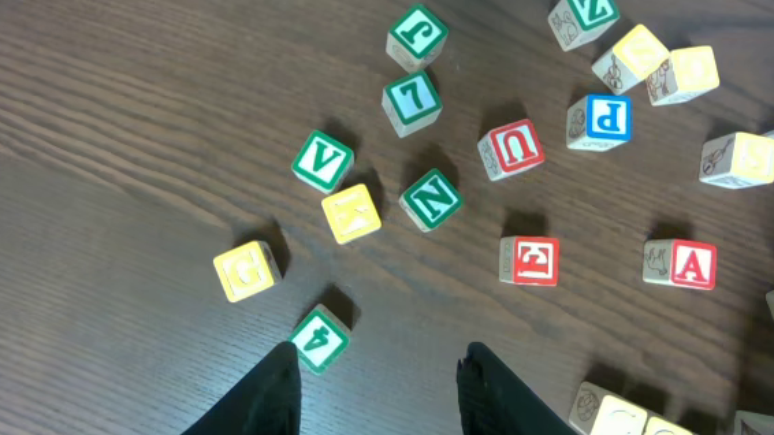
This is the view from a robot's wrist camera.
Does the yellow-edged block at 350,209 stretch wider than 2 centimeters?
Yes
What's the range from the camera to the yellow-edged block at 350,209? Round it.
About 28 centimeters
